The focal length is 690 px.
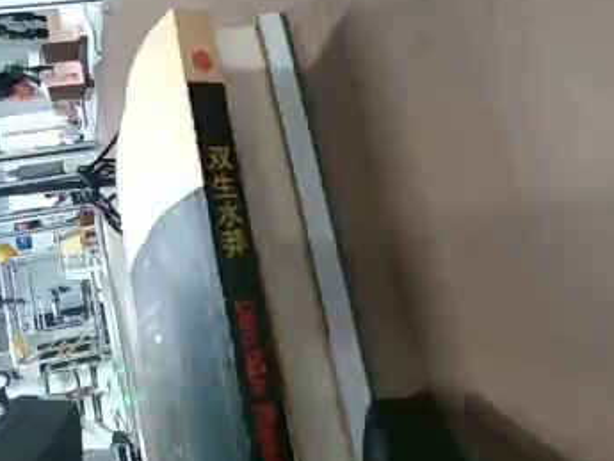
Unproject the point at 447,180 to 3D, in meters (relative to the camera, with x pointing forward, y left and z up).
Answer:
(0.156, -0.031, 0.011)

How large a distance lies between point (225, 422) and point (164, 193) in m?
0.068

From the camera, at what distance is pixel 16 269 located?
4.748 m

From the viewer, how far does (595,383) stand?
123 millimetres

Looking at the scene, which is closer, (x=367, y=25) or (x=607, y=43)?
(x=607, y=43)

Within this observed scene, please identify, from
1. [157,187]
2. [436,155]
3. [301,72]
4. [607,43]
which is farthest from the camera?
[301,72]

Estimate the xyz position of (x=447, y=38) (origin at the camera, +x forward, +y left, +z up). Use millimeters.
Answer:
(146, -30, 41)

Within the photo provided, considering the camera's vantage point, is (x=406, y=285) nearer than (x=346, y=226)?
Yes

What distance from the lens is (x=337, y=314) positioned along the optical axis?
0.221 metres

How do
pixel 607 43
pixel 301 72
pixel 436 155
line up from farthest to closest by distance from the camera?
pixel 301 72 > pixel 436 155 > pixel 607 43

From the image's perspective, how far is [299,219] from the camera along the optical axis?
0.224m

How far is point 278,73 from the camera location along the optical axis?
232mm

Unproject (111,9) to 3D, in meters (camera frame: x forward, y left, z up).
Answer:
(0.825, 0.242, 0.273)

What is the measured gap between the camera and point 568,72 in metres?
0.115

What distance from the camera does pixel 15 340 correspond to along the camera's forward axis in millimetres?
4609

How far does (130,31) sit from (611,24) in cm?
62.7

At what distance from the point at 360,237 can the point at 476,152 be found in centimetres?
7.0

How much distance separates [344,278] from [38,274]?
194.85 inches

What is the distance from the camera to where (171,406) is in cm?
22.4

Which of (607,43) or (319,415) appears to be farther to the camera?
(319,415)

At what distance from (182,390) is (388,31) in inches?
4.69

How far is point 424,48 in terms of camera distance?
0.155m

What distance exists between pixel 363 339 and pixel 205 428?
58mm
